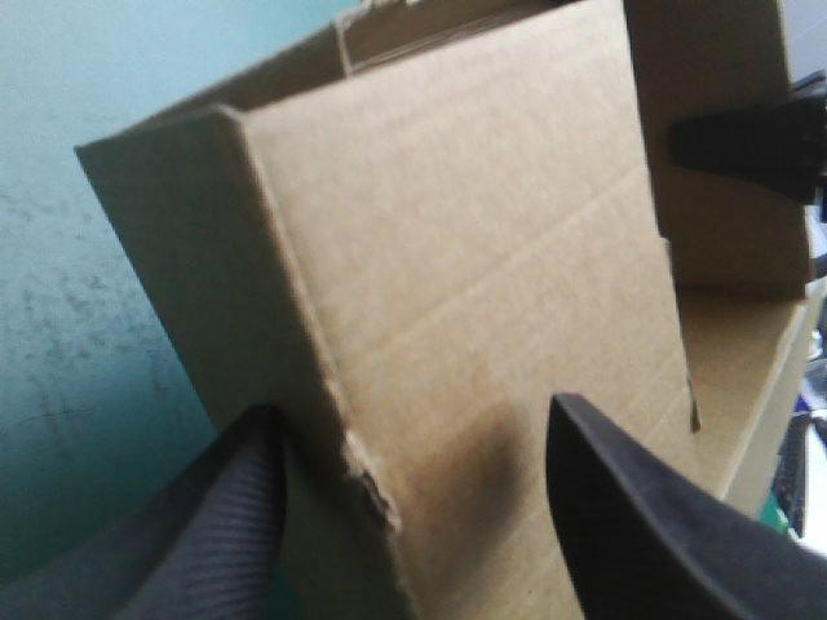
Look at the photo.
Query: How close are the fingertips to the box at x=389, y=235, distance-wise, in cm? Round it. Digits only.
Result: 4
